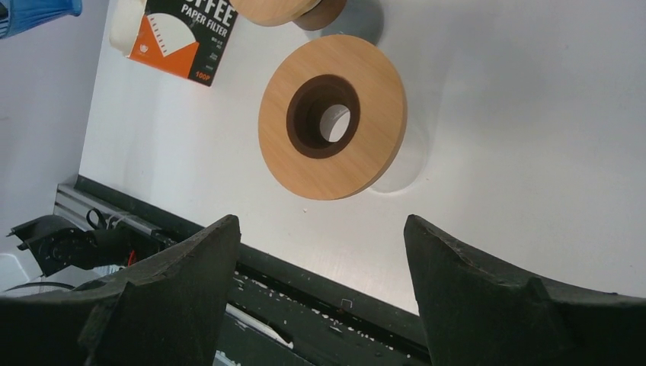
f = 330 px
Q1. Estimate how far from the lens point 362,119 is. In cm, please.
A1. 22.1 cm

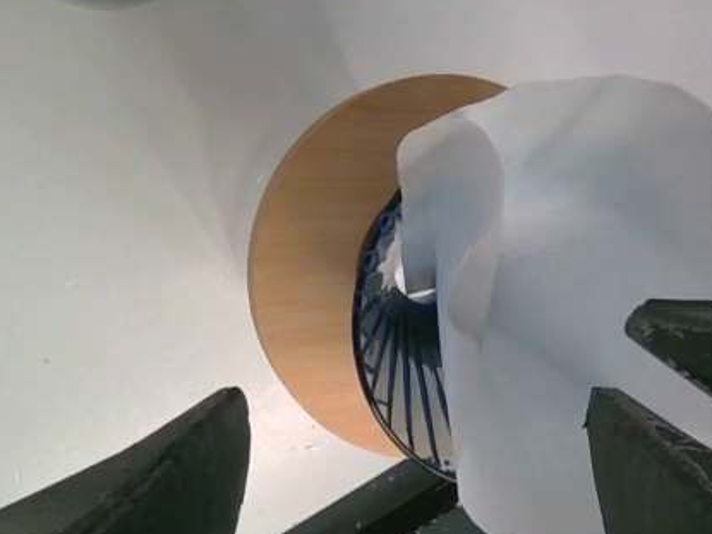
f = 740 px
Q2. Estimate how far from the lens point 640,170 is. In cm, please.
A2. 15.7 cm

